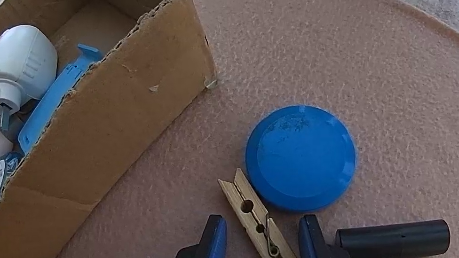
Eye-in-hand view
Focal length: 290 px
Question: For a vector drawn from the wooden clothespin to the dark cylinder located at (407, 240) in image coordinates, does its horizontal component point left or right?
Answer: right

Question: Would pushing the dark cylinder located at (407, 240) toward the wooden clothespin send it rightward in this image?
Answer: no

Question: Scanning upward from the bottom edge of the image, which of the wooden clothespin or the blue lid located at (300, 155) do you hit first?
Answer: the wooden clothespin

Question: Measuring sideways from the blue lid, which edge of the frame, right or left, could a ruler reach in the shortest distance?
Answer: right

